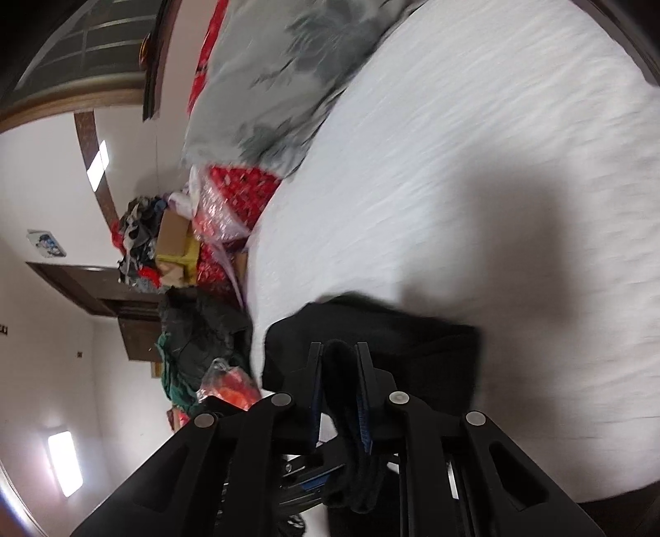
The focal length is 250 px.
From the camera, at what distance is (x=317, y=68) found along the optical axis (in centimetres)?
28.8

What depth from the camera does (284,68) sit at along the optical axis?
27.7cm

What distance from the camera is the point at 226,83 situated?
0.927 feet

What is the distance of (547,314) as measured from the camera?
0.111 m

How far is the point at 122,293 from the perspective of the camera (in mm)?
2251

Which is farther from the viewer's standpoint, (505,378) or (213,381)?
(213,381)

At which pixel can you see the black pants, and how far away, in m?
[392,343], 0.211 m

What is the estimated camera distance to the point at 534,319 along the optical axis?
0.389 ft

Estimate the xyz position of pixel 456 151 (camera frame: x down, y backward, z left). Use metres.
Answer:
(-0.107, -0.169, -0.098)

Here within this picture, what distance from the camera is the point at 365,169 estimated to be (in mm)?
275

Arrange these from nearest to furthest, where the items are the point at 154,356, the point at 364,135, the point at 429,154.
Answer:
the point at 429,154 → the point at 364,135 → the point at 154,356

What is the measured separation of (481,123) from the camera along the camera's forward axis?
144 mm

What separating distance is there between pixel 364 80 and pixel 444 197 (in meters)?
0.258

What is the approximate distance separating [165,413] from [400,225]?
4.425 metres

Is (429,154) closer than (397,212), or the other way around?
(429,154)

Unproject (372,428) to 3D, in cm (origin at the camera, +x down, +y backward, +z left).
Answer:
(4.7, -7.2, -1.2)

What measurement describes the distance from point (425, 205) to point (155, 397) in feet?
14.532

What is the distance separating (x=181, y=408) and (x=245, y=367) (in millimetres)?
402
